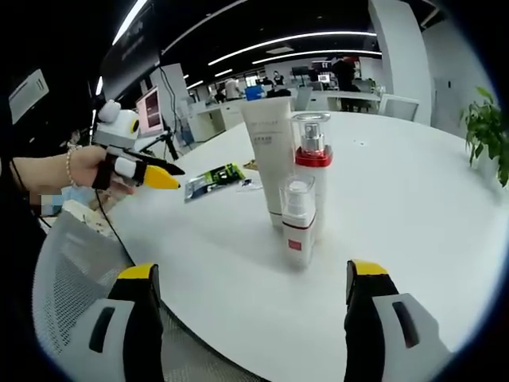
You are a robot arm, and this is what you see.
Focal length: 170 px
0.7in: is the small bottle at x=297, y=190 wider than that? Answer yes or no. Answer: Yes
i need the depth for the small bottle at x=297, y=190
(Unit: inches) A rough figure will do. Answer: Approximately 5in
